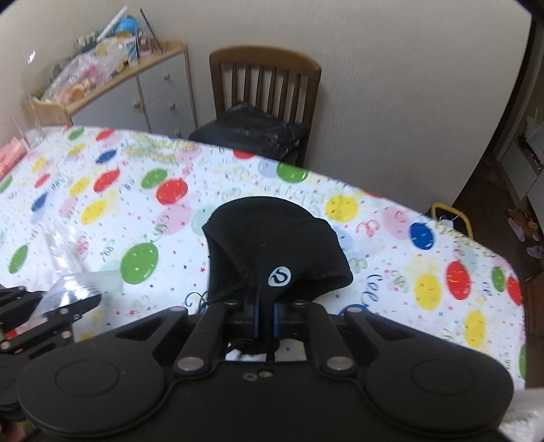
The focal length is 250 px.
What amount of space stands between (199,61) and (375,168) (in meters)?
0.877

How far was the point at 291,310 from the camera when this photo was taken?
4.02 inches

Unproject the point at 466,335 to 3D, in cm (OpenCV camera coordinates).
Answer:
(21.9, 11.2, 19.5)

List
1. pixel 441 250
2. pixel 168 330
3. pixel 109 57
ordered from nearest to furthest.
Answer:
pixel 168 330
pixel 441 250
pixel 109 57

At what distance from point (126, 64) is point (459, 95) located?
1.198 metres

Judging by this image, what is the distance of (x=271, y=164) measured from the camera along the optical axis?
1.119 feet

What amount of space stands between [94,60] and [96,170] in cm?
50.2

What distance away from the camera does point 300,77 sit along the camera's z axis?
29.39 inches

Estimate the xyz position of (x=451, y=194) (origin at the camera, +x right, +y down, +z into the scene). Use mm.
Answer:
(841, -174, 922)

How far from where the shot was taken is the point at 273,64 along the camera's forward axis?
748 mm

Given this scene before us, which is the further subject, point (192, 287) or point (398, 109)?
point (398, 109)

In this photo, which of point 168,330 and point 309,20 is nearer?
point 168,330

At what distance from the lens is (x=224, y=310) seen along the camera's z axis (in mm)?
92

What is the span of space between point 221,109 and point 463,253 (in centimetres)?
100.6

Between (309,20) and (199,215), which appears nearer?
(199,215)

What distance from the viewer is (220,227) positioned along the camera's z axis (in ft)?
0.514

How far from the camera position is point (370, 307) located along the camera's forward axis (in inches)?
8.73

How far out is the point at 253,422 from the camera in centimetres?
3.8

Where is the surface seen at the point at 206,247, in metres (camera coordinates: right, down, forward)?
(-0.062, 0.015, 0.260)

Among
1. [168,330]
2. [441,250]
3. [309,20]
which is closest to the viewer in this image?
[168,330]

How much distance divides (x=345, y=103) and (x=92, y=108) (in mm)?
852

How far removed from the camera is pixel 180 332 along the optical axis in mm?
79

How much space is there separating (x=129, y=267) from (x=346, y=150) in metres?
0.961
